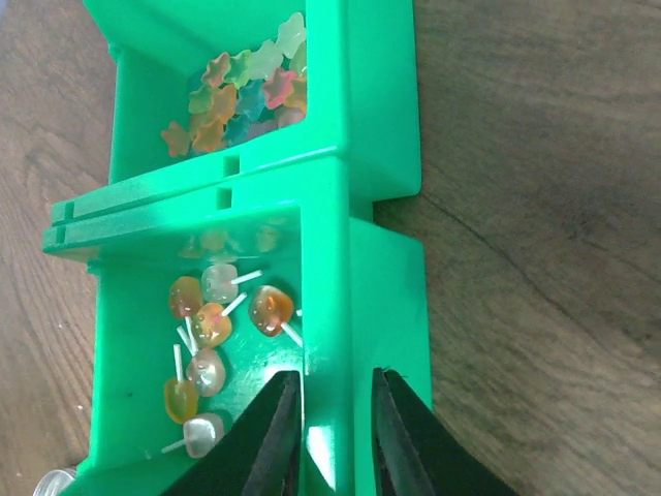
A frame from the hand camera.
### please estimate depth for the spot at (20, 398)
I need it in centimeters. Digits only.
33.7

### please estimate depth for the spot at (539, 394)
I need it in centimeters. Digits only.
13.1

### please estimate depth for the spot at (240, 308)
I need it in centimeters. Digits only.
20.3

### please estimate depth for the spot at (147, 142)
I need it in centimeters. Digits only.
21.9

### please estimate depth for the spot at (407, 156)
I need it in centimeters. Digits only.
14.7

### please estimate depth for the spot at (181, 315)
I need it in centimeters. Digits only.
21.6

